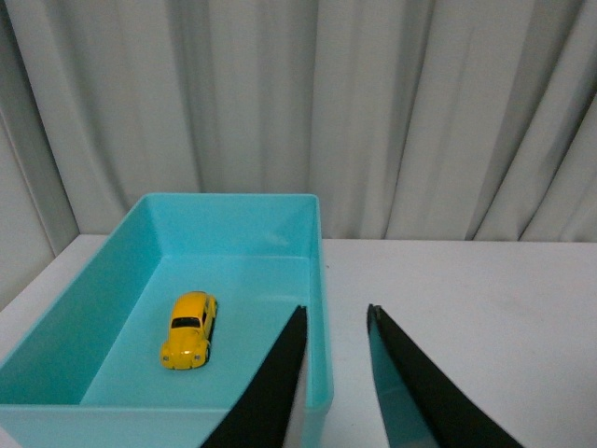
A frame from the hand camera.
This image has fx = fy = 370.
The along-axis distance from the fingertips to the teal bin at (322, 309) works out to 168 millimeters.
